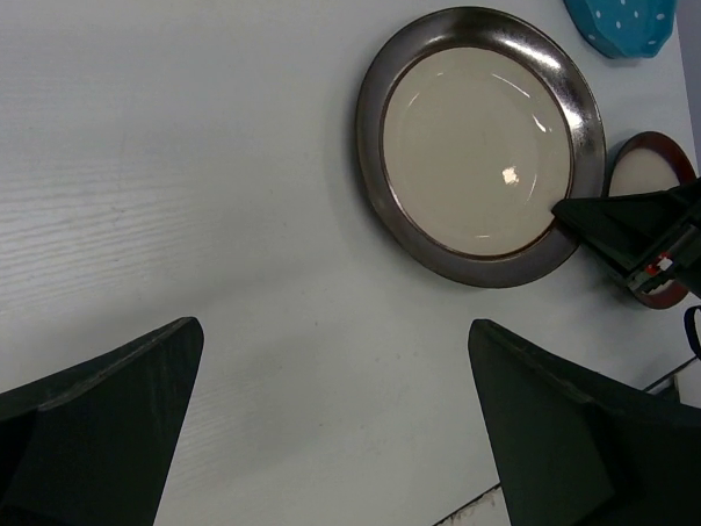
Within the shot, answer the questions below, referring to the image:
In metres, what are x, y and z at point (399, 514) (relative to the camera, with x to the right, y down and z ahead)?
(0.039, 0.201, 0.354)

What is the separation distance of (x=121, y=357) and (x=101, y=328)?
183 millimetres

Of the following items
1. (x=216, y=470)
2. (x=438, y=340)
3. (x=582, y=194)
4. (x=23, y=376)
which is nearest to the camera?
(x=23, y=376)

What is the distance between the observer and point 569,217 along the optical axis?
14.78 inches

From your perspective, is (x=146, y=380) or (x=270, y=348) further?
(x=270, y=348)

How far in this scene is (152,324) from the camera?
0.904 feet

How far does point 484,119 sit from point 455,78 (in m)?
0.043

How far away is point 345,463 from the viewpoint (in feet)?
1.093

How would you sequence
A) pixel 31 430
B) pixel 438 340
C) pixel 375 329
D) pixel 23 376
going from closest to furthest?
pixel 31 430, pixel 23 376, pixel 375 329, pixel 438 340

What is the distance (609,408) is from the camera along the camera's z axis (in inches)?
2.89

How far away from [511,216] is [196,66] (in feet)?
0.908

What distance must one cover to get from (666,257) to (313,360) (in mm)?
269

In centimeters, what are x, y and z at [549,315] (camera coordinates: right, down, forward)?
(19.8, 5.2, 44.6)

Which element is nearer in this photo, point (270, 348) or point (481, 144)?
point (270, 348)

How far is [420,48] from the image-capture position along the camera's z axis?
1.194 feet

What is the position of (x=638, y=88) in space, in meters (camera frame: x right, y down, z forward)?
(0.342, -0.207, 0.537)

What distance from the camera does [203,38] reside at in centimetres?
29.8

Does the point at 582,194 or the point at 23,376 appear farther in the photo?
the point at 582,194

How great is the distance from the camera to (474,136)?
0.395 metres

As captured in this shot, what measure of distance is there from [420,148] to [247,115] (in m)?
0.143

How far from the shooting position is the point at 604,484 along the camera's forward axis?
70 millimetres

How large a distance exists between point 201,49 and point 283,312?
0.182 metres

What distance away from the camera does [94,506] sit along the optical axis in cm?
8.8
